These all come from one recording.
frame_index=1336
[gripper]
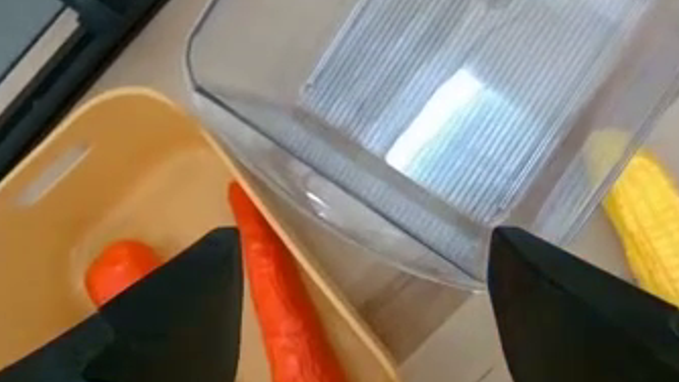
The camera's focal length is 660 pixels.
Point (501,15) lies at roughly 32.7 cm from the camera.
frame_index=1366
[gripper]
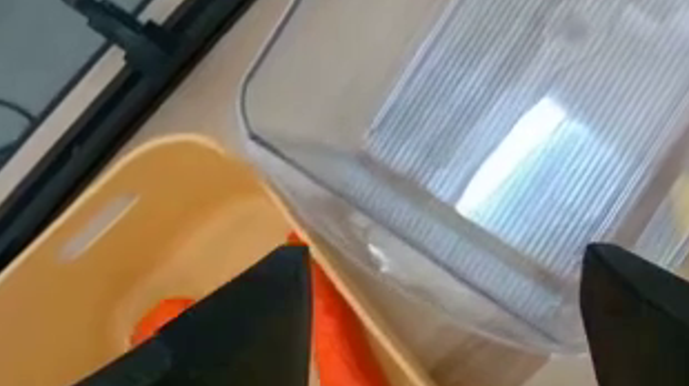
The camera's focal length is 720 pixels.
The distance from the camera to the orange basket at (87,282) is 34.3 cm.
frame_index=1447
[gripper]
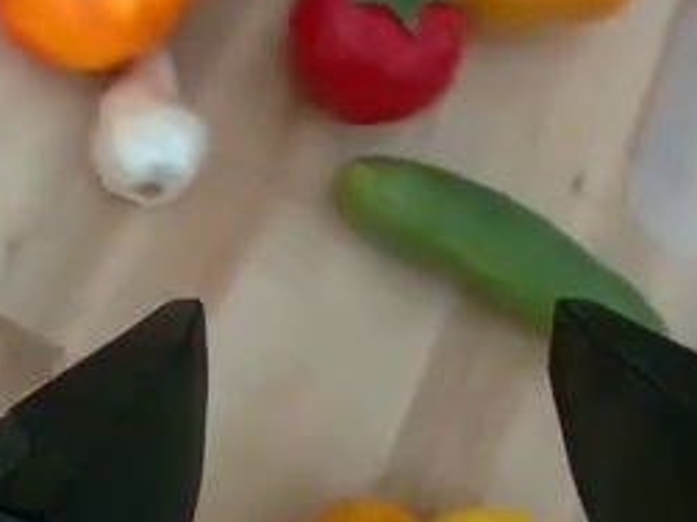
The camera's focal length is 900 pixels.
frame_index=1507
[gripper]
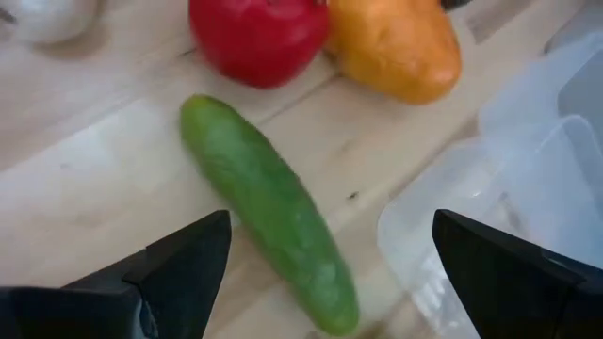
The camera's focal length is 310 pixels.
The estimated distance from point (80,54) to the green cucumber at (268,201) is 12.1 cm.
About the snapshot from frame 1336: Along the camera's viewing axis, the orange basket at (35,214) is 31.7 cm out.
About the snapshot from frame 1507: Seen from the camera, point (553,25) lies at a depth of 30.8 cm.
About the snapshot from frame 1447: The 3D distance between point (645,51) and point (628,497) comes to 38.9 cm.
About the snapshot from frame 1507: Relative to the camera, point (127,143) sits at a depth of 16.1 cm.
